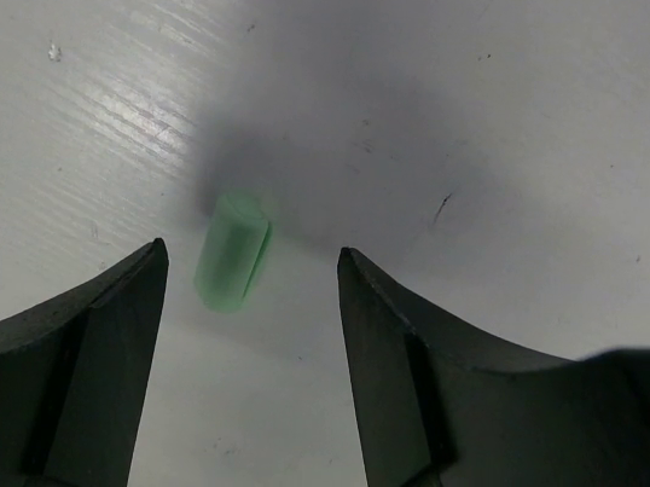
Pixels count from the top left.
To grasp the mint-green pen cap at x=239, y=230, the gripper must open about 23 mm.
